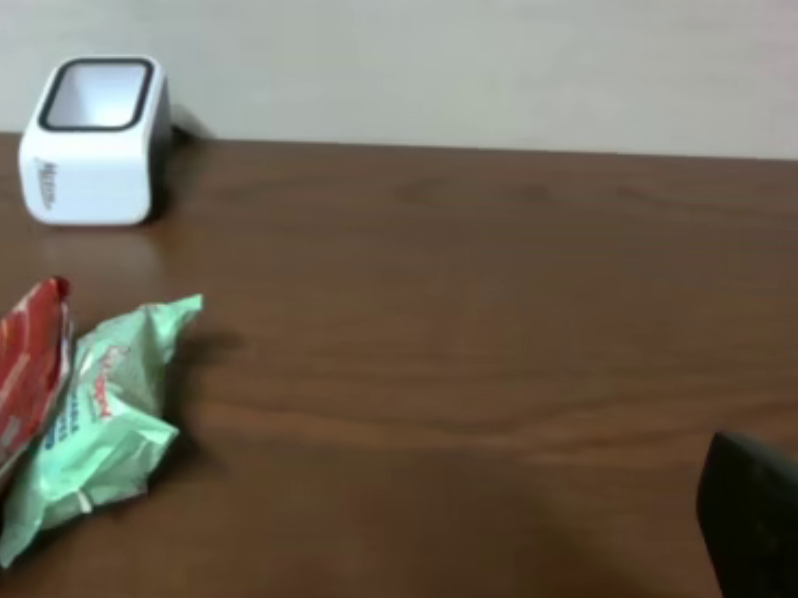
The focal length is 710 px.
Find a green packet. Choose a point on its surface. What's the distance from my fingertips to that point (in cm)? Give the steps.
Where the fingertips would meet: at (331, 506), depth: about 9.5 cm
Green packet: at (109, 435), depth: about 26.4 cm
Forward = object depth - fingertip depth = 26.4 - 9.5 = 16.9 cm
Right of the fingertips: about -8.3 cm
Down from the fingertips: about 3.6 cm
Distance = sqrt(forward^2 + right^2 + down^2) = sqrt(16.9^2 + (-8.3)^2 + 3.6^2) = 19.2 cm
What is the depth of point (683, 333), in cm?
37.7
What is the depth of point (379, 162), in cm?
56.9
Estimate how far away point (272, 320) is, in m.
0.39
